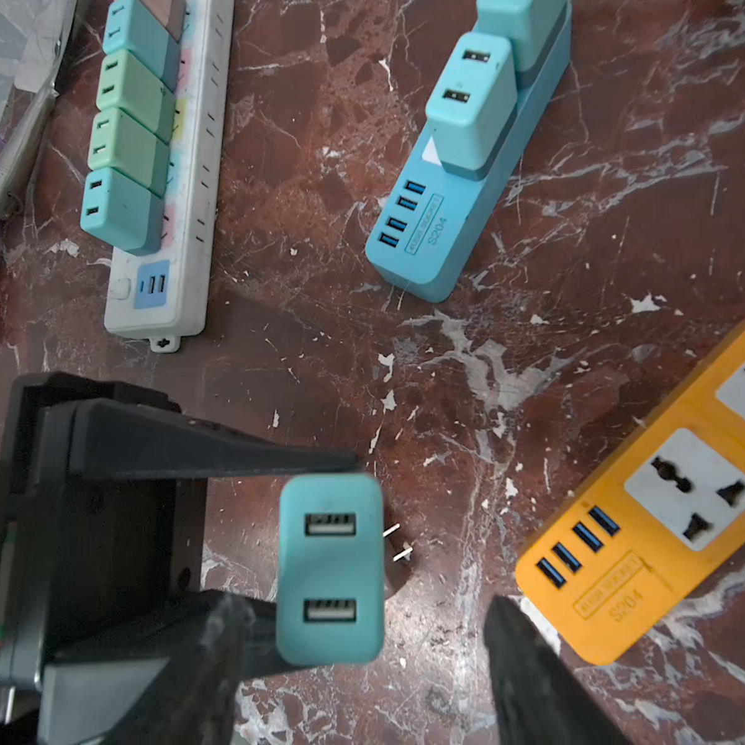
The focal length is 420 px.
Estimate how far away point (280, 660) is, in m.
0.11
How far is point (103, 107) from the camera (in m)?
0.29
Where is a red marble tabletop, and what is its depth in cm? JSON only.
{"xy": [616, 193], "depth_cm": 22.6}
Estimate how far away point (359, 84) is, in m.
0.30
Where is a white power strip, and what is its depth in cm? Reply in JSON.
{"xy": [198, 193], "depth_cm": 32.2}
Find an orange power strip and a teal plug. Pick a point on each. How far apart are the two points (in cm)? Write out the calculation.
Orange power strip: pixel (611, 606), depth ≈ 17.6 cm
Teal plug: pixel (329, 580), depth ≈ 9.8 cm
Offset in the image plane ≈ 12.2 cm
Depth offset = 17.6 − 9.8 = 7.8 cm
Distance = √(offset in the image plane² + depth offset²) = √(12.2² + 7.8²) = 14.5 cm
